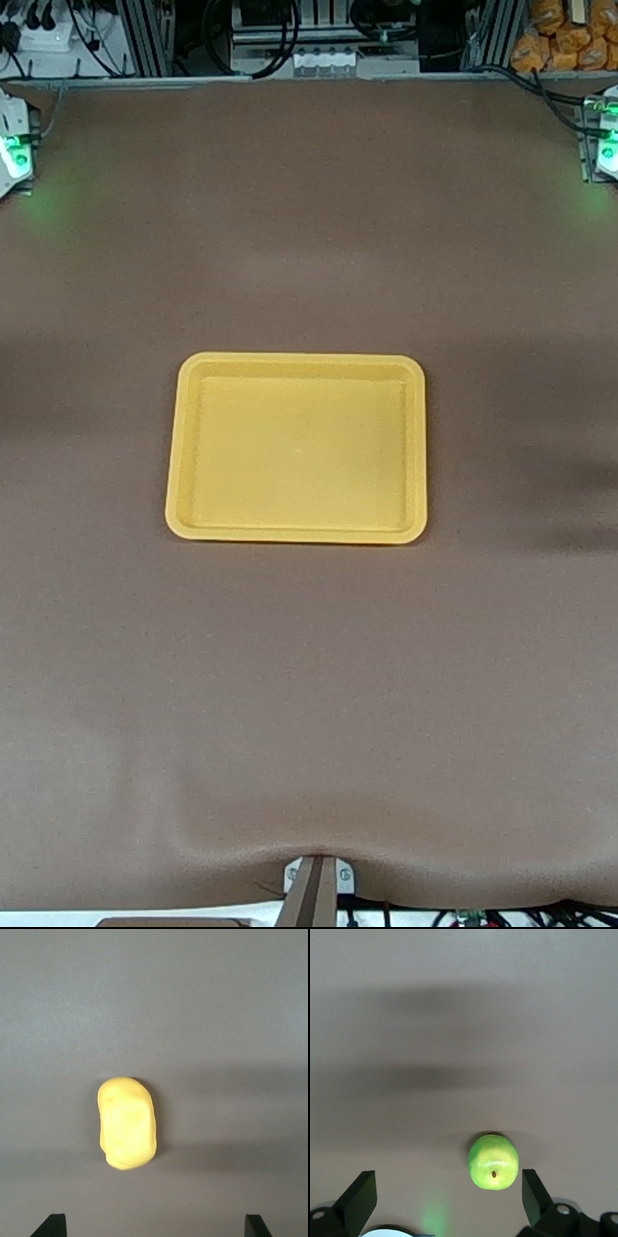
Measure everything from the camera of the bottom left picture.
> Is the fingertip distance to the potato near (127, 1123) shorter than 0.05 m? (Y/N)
N
